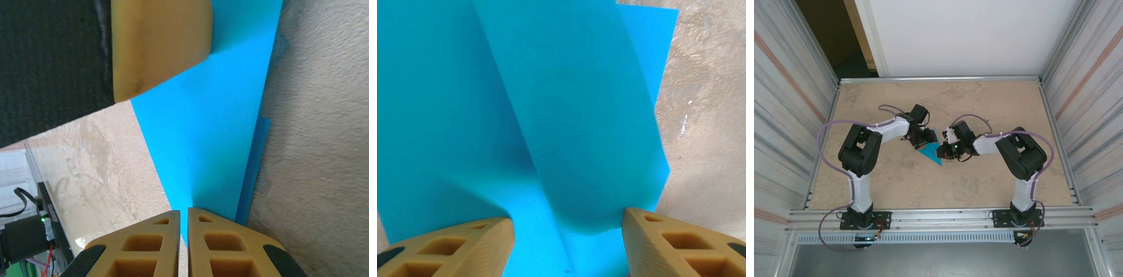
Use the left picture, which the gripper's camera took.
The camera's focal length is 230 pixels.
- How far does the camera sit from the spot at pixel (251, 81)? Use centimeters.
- 7.2 cm.
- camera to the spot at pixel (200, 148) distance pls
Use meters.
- 0.092 m.
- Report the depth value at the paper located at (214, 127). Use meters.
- 0.085 m.
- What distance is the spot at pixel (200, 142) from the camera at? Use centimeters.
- 9.1 cm.
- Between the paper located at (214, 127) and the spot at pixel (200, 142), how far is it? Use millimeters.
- 10 mm.
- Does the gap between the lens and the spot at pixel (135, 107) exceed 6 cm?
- Yes.
